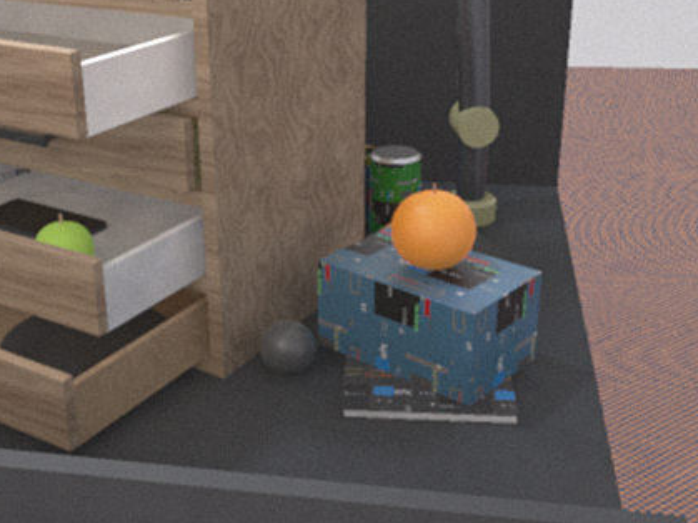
### Taking 230 cm as the threshold, is the box @ (428, 317) beyond it from the camera?
[A] Yes [B] No
B

### What is the distance between the camera and the can @ (392, 182)?
[A] 228 cm [B] 75 cm [C] 131 cm
C

### How far is the can @ (392, 182) located from the phone @ (32, 219)?
[A] 46 cm [B] 24 cm
A

### How far does the camera sit from the phone @ (32, 219)?
[A] 26 cm [B] 112 cm [C] 232 cm [D] 54 cm
B

### how far away is the point at (185, 260) from the camera in this shot
[A] 63 cm [B] 98 cm
B

### Depth reading at the point at (194, 114)?
[A] 351 cm [B] 181 cm [C] 94 cm
C

### Tell me the distance from the viewpoint to the point at (94, 145).
[A] 160 cm [B] 254 cm [C] 100 cm
C

### Please give distance of the point at (310, 52) from the box @ (428, 317).
[A] 19 cm [B] 48 cm [C] 12 cm [D] 30 cm
D

